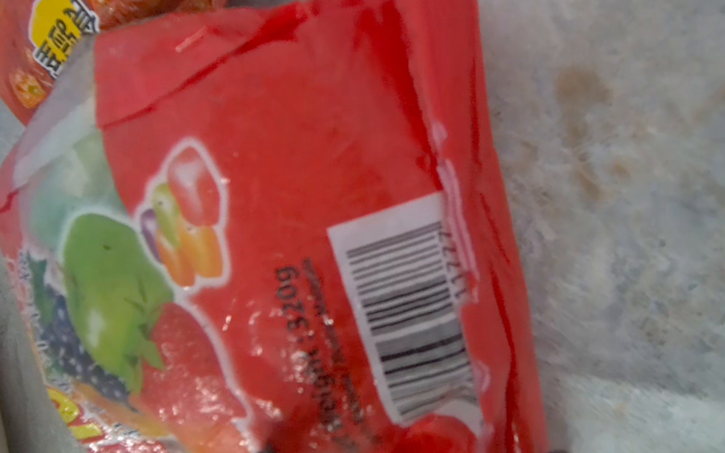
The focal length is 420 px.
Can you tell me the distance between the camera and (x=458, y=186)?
2.80 inches

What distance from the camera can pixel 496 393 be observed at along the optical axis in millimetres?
76

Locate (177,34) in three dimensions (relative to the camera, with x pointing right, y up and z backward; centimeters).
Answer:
(-3.4, 3.4, -8.6)

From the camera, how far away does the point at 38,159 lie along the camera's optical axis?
0.372ft

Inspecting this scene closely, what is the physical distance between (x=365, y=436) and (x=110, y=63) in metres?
0.086

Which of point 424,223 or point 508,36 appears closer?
point 424,223

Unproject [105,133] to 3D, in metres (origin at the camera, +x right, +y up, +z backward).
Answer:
(-0.051, 0.017, -0.094)

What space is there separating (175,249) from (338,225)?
0.037m

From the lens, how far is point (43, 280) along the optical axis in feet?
0.394

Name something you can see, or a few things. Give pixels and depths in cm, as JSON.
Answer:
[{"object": "red fruit-candy packet", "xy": [297, 247], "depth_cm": 7.8}]

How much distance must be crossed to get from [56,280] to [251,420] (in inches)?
2.44

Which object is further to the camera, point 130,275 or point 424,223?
point 130,275

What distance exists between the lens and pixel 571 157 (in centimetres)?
9.8

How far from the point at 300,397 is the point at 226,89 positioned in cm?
5.5

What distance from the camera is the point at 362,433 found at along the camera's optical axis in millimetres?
84

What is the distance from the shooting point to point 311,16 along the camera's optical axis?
7.5cm

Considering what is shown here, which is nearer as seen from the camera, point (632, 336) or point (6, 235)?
point (632, 336)

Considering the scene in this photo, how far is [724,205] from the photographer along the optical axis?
0.271ft
